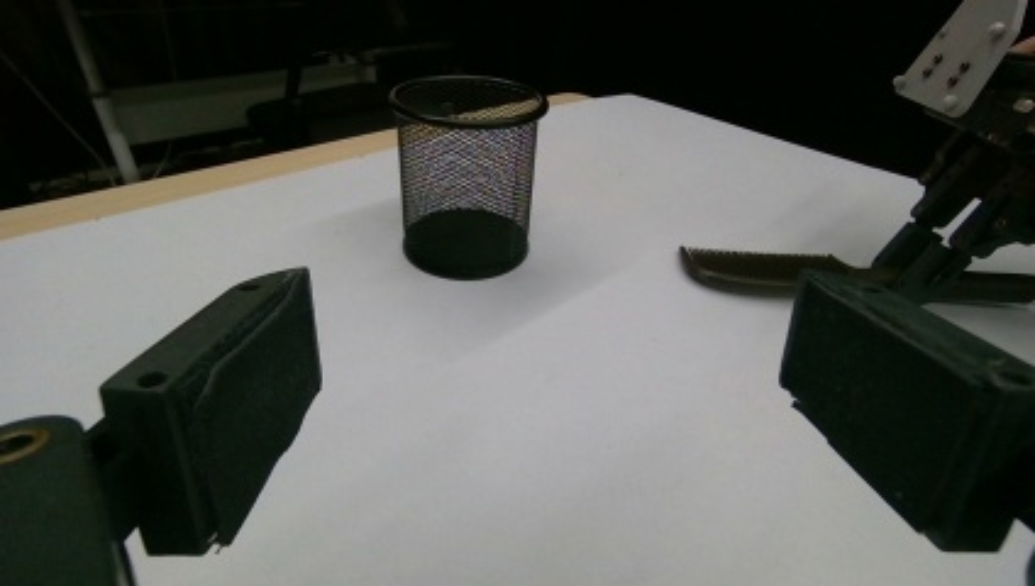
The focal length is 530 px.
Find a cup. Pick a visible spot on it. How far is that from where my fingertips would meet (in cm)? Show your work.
Where the fingertips would meet: pixel (564, 302), depth ≈ 11.2 cm
Cup: pixel (462, 184), depth ≈ 29.0 cm
Forward = object depth − fingertip depth = 29.0 − 11.2 = 17.8 cm
Right of the fingertips ≈ -4.0 cm
Down from the fingertips ≈ -6.2 cm
Straight-line distance = √(forward² + right² + down²) = √(17.8² + (-4.0)² + (-6.2)²) = 19.3 cm
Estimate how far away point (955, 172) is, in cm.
31.0
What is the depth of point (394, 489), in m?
0.21
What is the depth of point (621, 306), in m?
0.32
